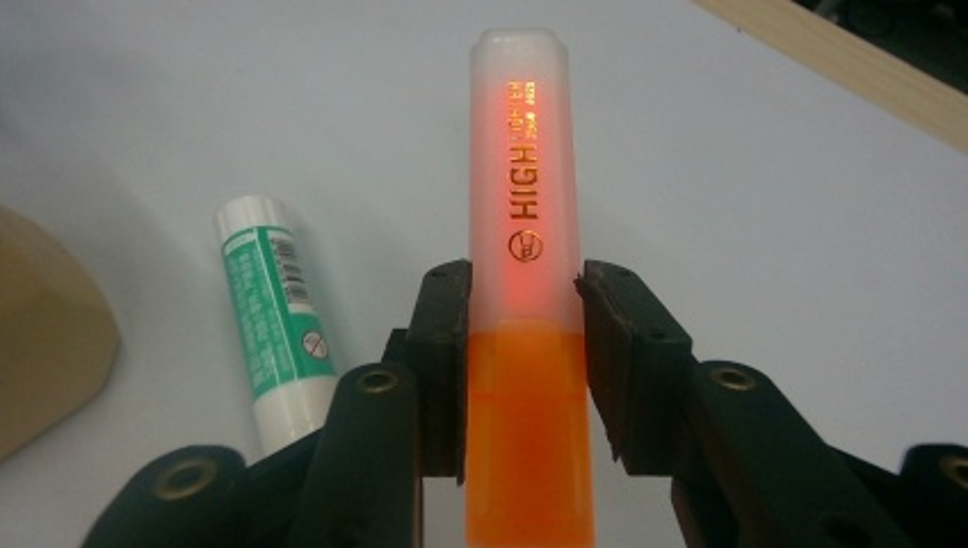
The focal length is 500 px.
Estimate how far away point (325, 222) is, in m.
0.195
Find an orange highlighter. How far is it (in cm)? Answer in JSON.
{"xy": [528, 466], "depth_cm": 7.8}
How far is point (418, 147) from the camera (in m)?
0.218
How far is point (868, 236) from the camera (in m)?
0.220
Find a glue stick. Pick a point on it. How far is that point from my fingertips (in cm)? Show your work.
Where the fingertips would meet: at (522, 302), depth: about 11.2 cm
Glue stick: at (277, 318), depth: about 14.8 cm
Ahead = object depth - fingertip depth = 14.8 - 11.2 = 3.6 cm
Right of the fingertips: about -7.0 cm
Down from the fingertips: about 0.7 cm
Straight-line distance = sqrt(ahead^2 + right^2 + down^2) = sqrt(3.6^2 + (-7.0)^2 + 0.7^2) = 7.9 cm
